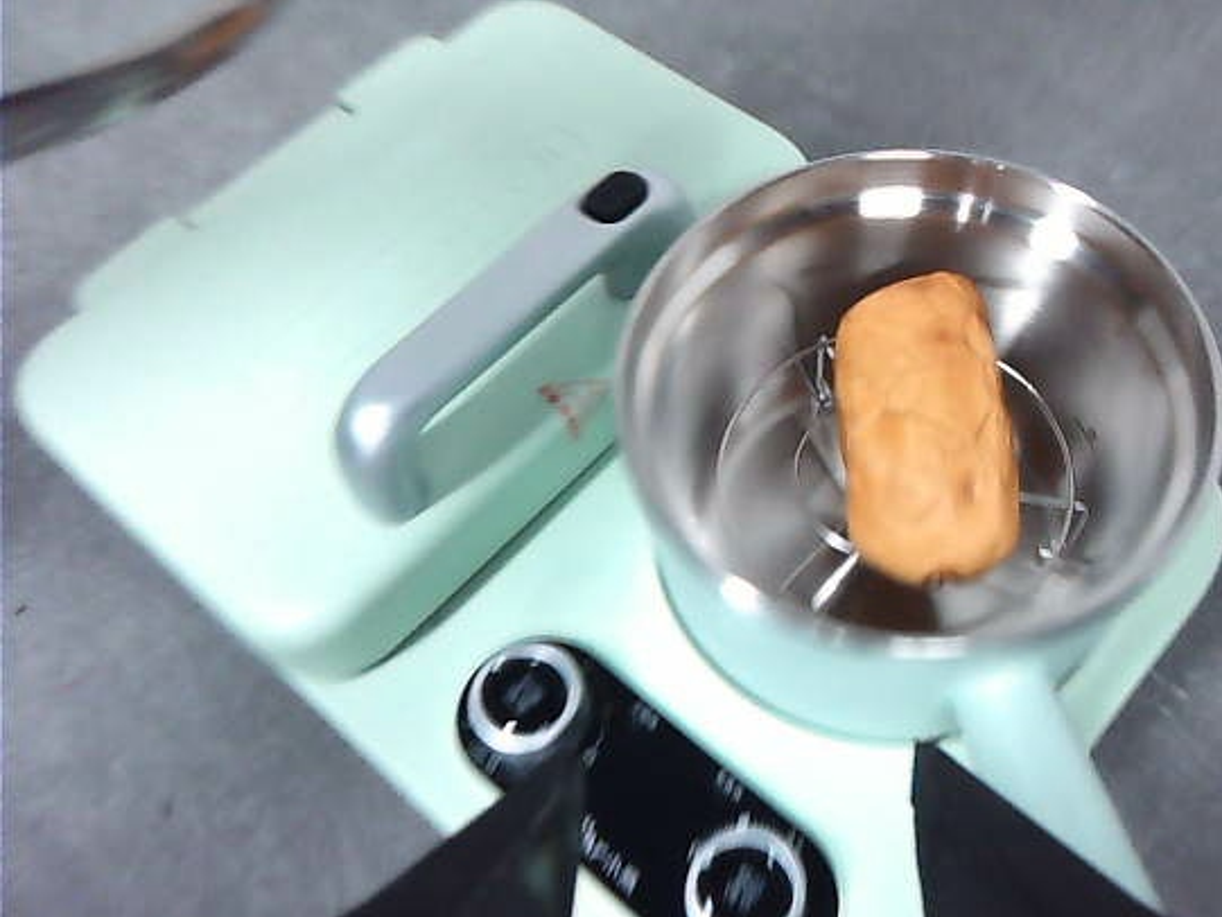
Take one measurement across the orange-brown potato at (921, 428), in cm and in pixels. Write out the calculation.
True size ≈ 4.4 cm
Edges: (842, 435), (1011, 421)
Size in the image = √((1011 - 842)² + (435 - 421)²) = 170 px
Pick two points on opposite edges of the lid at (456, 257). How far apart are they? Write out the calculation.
True size ≈ 24.6 cm
Edges: (151, 550), (657, 66)
Size in the image = √((657 - 151)² + (550 - 66)²) = 700 px
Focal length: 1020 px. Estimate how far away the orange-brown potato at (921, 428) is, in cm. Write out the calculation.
Distance from the camera = focal length × true size / size in the image = 1020 × 4.4 / 170 = 26.4 cm
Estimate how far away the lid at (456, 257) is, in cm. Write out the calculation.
Distance from the camera = focal length × true size / size in the image = 1020 × 24.6 / 700 = 35.8 cm
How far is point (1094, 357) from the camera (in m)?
0.28
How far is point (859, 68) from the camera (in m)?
0.51
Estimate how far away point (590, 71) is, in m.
0.39
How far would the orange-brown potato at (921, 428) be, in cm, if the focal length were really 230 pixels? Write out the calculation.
Distance from the camera = focal length × true size / size in the image = 230 × 4.4 / 170 = 6.0 cm
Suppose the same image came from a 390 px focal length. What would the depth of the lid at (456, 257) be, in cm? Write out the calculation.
Distance from the camera = focal length × true size / size in the image = 390 × 24.6 / 700 = 13.7 cm
